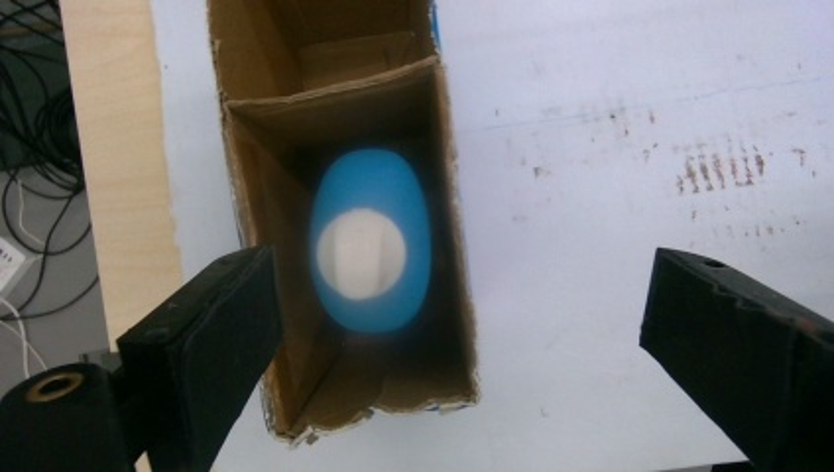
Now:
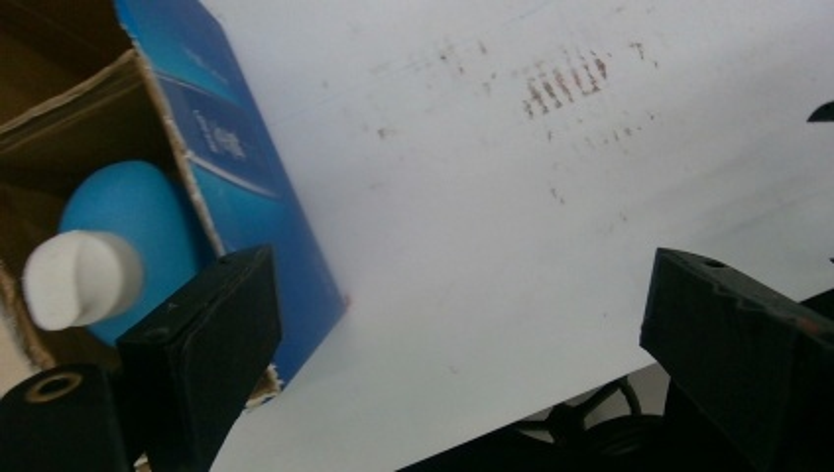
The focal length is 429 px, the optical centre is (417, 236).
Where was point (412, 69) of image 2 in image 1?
[580, 120]
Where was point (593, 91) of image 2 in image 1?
[746, 183]
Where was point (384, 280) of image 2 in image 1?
[501, 309]
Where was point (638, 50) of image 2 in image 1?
[799, 156]
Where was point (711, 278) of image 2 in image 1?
on the gripper
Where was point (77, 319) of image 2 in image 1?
[375, 291]
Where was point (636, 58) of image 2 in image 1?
[796, 163]
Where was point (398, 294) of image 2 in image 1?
[511, 325]
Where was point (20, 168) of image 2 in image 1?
[267, 128]
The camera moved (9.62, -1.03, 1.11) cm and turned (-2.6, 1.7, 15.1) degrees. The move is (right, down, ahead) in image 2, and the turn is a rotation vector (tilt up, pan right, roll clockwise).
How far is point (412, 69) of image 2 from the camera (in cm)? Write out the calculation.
Same point in image 1: (580, 120)
Lens distortion: small
With the camera's turn undone = (580, 120) rotated by (2.6, -1.7, -15.1) degrees = (530, 63)
Disparity in x = 530 - 412 = 118 px
Pixels from centre = 530 - 417 = 113 px
Depth = (focal length × move right - pixels from centre × move ahead) / disparity = (429 × 9.62 - 113 × 1.11) / 118 = (4126.98 - 125.43) / 118 = 4001.55 / 118 = 33.9 cm
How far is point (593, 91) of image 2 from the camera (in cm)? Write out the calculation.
Same point in image 1: (746, 183)
Lens distortion: small
With the camera's turn undone = (746, 183) rotated by (2.6, -1.7, -15.1) degrees = (703, 83)
Disparity in x = 703 - 593 = 110 px
Pixels from centre = 703 - 417 = 286 px
Depth = (focal length × move right - pixels from centre × move ahead) / disparity = (429 × 9.62 - 286 × 1.11) / 110 = (4126.98 - 317.46) / 110 = 3809.52 / 110 = 34.6 cm
